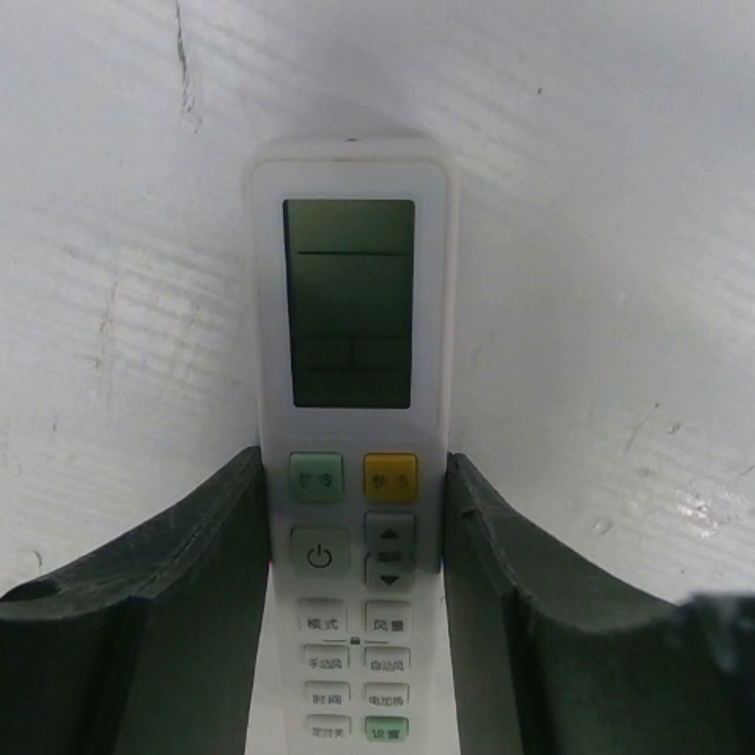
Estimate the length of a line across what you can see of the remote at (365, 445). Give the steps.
Physical span ~ 3.4 cm
Opposite edges: (262, 447), (446, 445)
Span in pixels = sqrt((446 - 262)**2 + (447 - 445)**2) = 184 px
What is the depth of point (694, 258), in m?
0.134
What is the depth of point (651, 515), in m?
0.160
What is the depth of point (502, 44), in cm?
11.7
